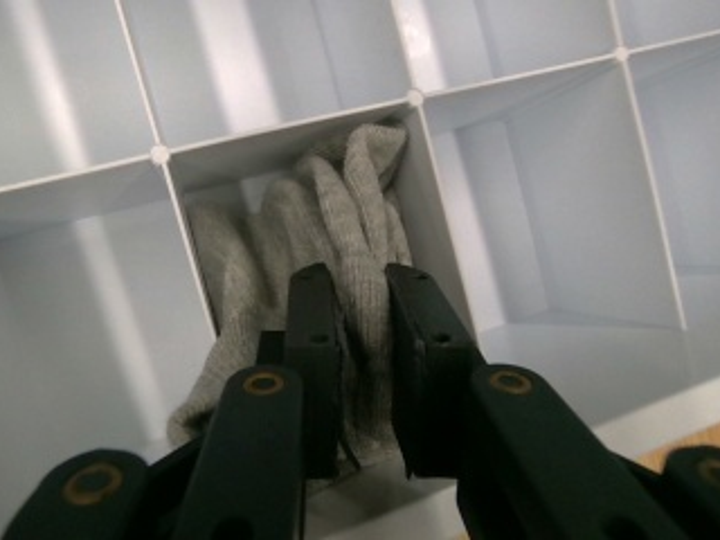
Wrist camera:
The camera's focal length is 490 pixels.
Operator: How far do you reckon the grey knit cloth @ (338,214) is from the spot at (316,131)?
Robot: 1.8cm or so.
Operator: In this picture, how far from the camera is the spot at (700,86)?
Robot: It's roughly 17.7cm from the lens.
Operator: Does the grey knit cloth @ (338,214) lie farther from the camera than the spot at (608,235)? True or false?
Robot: False.
